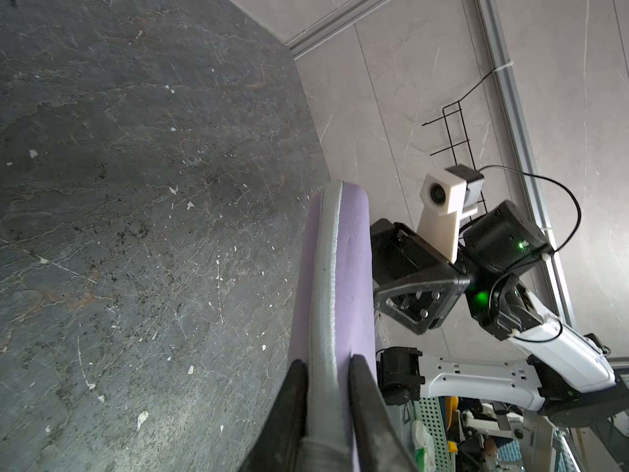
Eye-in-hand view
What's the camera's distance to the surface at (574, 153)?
0.575 m
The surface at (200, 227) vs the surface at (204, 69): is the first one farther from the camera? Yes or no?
no
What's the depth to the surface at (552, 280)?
0.628 m
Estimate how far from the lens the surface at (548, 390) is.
0.402 m
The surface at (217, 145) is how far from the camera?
0.389 m
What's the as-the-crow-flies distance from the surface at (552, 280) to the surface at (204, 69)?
0.858 m
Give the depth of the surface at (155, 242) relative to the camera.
0.278 m
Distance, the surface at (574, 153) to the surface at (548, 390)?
0.498 m
